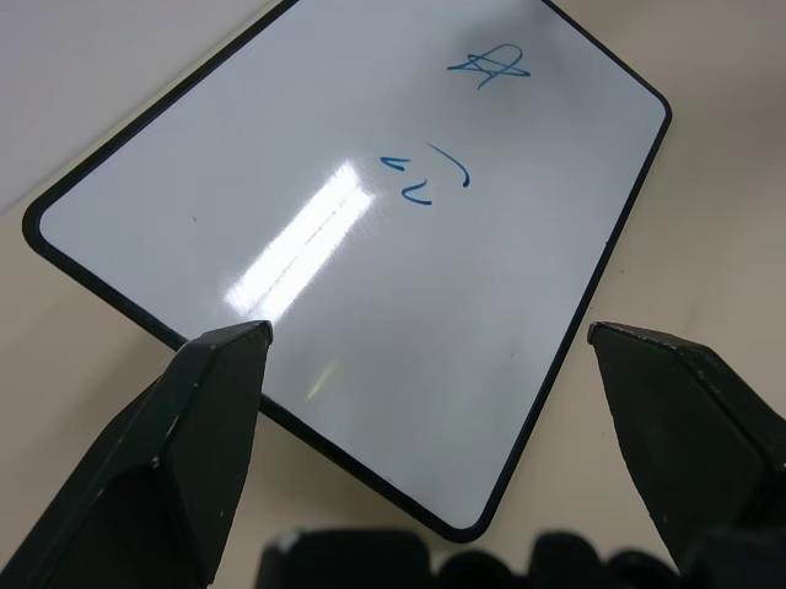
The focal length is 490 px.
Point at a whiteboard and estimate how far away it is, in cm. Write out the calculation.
Position in the image: (399, 180)
Endpoints: (205, 65), (575, 326)
Span in the image = sqrt((575 - 205)^2 + (326 - 65)^2) = 453 px
Physical span ≈ 19.5 cm
Distance from the camera = focal length * physical span / span in the image = 490 * 19.5 / 453 = 21.1 cm
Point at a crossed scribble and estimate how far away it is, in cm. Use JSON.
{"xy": [482, 64], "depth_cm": 25.5}
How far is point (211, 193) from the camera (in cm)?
17.6
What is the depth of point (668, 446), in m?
0.076
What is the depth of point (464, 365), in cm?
19.8
